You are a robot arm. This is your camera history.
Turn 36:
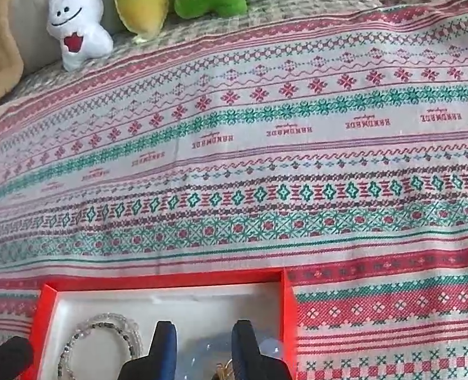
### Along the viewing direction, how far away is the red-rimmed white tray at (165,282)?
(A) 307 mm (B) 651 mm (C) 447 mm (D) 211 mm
(D)

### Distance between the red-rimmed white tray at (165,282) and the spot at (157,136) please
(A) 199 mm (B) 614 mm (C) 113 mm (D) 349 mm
(A)

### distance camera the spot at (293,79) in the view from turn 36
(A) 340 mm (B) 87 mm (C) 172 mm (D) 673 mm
(A)

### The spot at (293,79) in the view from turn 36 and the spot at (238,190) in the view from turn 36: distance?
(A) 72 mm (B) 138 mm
(B)

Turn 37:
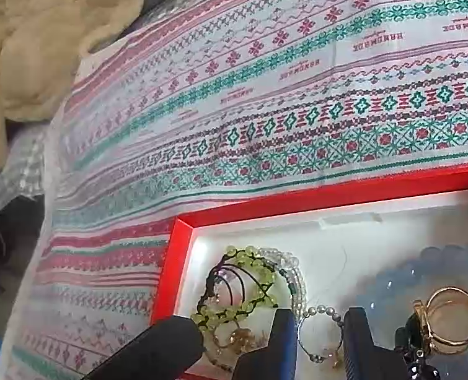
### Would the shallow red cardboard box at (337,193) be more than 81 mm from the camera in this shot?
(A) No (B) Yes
(B)

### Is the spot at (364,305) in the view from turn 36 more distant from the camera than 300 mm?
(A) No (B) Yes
(A)

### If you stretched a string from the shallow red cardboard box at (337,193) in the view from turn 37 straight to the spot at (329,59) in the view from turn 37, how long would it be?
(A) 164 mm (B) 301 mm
(A)

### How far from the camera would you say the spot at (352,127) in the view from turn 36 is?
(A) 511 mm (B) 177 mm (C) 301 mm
(C)

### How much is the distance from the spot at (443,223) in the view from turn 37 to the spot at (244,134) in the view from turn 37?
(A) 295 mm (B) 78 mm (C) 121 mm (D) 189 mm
(D)

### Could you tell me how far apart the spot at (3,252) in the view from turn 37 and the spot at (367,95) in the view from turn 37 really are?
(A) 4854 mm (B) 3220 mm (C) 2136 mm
(C)

